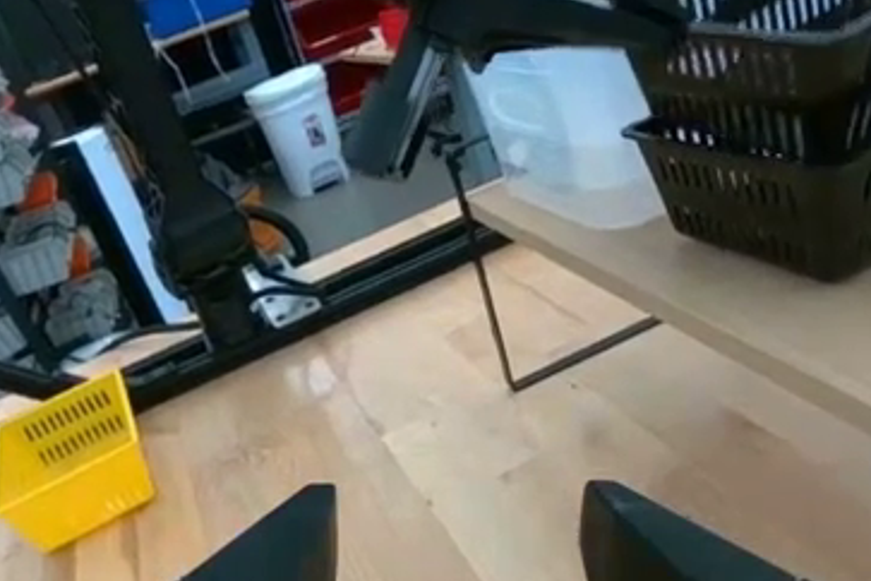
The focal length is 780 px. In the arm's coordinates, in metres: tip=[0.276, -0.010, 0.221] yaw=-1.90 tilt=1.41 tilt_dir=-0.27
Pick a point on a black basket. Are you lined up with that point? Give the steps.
Black basket: at (819, 219)
Where the gripper would land if lowered straight down: below the image
Gap right in the image ≈ 0.125 m
Gap up in the image ≈ 0.172 m
Image right, in the arm's axes = (cos(yaw), sin(yaw)) = (cos(-1.90), sin(-1.90)) = (-0.323, -0.946)
Image up, in the arm's axes = (-sin(yaw), cos(yaw)) = (0.946, -0.323)
Move = gap right × image right + gap up × image up = 0.125 × (-0.323, -0.946) + 0.172 × (0.946, -0.323) = (0.122, -0.174) m
New position = tip + move = (0.276, -0.010) + (0.122, -0.174) = (0.398, -0.184) m
Distance to move = √(0.122² + (-0.174)²) = 0.213 m
Lined up (within 0.02 m)? 0.213 ≥ 0.02, so no
